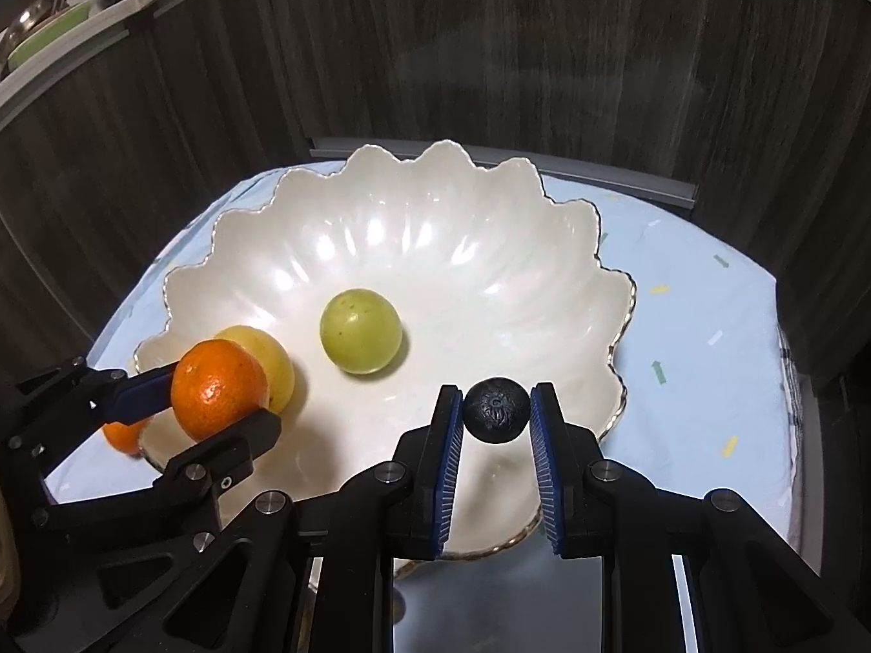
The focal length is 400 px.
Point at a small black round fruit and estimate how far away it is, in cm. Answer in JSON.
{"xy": [494, 407], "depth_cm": 11.1}
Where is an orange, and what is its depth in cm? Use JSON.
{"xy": [218, 384], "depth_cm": 11.8}
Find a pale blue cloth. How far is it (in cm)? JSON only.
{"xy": [706, 419], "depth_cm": 19.8}
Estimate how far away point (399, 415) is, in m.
0.209
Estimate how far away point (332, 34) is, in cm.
41.0
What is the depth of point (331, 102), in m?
0.494
